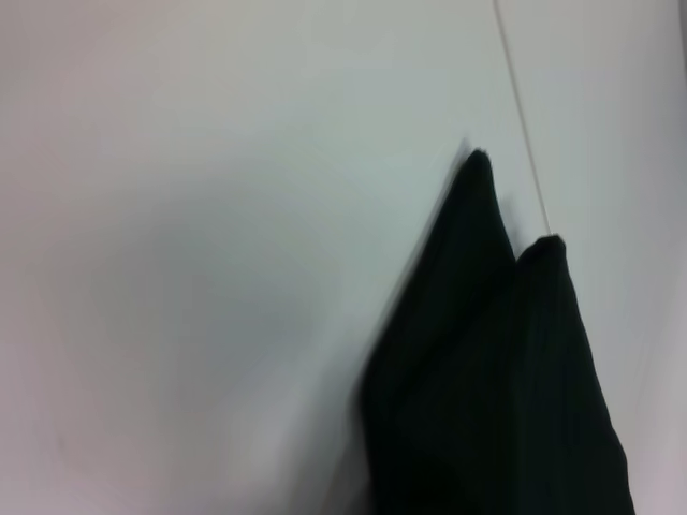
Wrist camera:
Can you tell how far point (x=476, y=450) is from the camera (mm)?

Its depth is about 217mm.

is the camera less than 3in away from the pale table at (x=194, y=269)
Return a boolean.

false

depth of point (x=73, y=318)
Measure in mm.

Roughly 121mm from the viewpoint.

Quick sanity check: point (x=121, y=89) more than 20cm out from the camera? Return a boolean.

false

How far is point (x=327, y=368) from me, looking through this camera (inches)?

7.3in or so.

